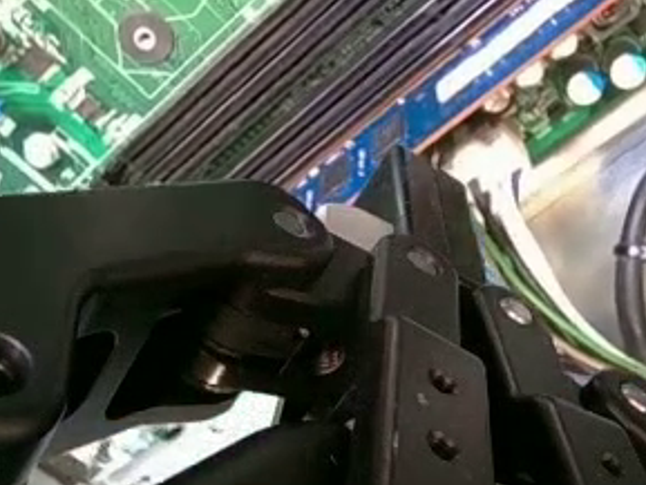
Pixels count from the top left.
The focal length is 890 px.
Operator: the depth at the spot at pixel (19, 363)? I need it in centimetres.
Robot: 7.3 centimetres
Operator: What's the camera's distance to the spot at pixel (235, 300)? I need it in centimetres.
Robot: 10.5 centimetres
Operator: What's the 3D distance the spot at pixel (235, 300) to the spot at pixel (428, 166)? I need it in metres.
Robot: 0.058 metres
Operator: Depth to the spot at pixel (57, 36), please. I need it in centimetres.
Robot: 19.7 centimetres
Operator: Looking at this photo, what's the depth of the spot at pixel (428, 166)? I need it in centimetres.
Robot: 15.2 centimetres
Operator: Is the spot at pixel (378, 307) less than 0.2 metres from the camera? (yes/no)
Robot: yes
